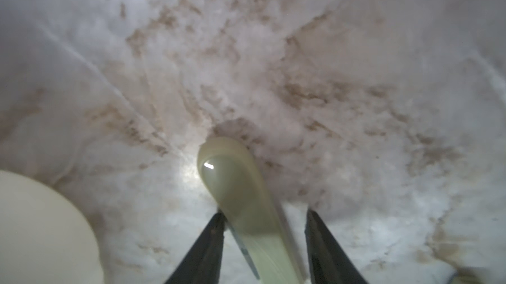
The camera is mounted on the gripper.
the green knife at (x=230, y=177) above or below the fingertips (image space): Above.
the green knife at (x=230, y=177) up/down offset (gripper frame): Up: 3 cm.
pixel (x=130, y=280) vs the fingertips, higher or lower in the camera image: Lower.
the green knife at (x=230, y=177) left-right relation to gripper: Left.
